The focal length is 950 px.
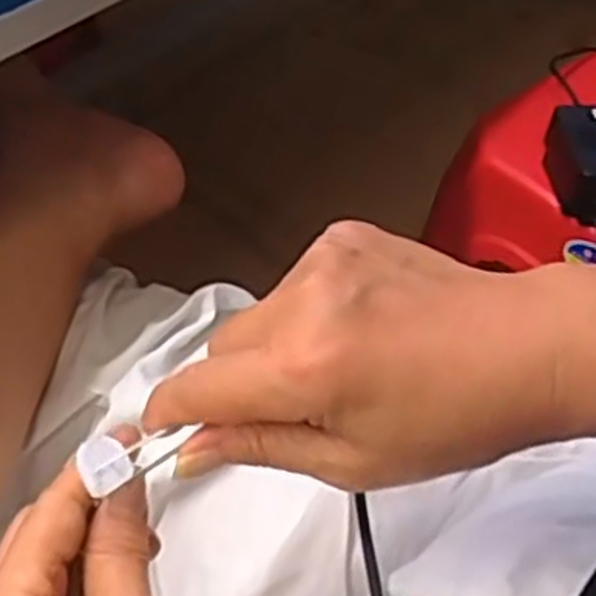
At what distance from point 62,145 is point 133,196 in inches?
2.30

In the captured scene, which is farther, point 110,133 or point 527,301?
point 110,133

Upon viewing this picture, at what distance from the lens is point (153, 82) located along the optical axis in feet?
4.312

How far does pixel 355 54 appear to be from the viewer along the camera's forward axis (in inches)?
62.55

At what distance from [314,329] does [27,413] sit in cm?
24.3

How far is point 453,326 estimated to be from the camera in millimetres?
305

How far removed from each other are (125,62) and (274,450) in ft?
3.503

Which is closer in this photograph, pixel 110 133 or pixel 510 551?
pixel 510 551

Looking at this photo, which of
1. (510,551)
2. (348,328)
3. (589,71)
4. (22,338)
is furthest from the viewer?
(589,71)

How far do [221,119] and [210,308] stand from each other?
2.798 ft

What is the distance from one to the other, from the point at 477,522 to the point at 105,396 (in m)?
0.200

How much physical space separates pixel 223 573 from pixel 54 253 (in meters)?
0.192

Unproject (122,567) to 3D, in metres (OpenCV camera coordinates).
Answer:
(-0.057, 0.085, 0.321)

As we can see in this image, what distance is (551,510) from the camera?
0.398 m

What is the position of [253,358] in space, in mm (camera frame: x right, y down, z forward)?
(-14, 18, 306)

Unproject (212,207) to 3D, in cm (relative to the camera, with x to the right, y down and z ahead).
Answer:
(-11.8, -12.6, 128.6)

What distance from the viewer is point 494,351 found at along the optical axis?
30.4 cm

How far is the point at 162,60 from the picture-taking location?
1316 mm

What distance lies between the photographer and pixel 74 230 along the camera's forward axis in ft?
1.801

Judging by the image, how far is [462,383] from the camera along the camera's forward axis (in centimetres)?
30.1

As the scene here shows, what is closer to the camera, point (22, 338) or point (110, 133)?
point (22, 338)

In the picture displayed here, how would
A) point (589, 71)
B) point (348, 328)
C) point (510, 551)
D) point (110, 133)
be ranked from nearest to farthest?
point (348, 328) < point (510, 551) < point (110, 133) < point (589, 71)

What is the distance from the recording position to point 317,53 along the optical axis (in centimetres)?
152.7
